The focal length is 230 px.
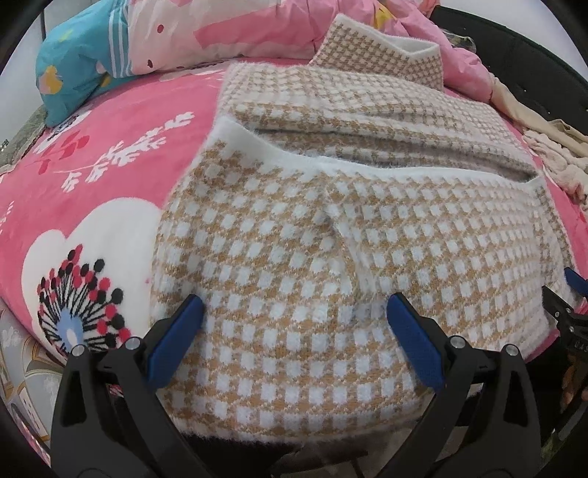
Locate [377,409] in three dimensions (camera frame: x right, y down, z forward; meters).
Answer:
(0.036, 0.078, 0.073)

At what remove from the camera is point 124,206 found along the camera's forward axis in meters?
0.14

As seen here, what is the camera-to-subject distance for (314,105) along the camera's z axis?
161mm

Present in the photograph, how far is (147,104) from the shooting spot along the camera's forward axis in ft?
0.83

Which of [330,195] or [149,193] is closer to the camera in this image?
[330,195]

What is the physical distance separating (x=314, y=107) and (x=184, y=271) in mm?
147

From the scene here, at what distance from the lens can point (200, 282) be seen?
0.11m

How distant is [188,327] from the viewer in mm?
86

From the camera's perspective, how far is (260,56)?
38.2 centimetres

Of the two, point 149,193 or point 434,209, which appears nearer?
point 434,209

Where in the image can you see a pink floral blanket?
(95, 173)

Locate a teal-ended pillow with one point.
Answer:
(73, 63)

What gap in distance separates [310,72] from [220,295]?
22.9 centimetres

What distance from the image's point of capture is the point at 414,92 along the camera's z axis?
0.18 metres

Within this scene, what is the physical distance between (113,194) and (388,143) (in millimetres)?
233

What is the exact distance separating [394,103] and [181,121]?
0.23 metres

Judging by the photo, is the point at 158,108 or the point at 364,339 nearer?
the point at 364,339

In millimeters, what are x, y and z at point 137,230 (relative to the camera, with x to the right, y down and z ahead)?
(-110, -3, 131)

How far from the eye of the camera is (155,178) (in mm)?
159

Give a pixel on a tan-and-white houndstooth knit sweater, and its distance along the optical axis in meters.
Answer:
[294, 228], 0.118 meters
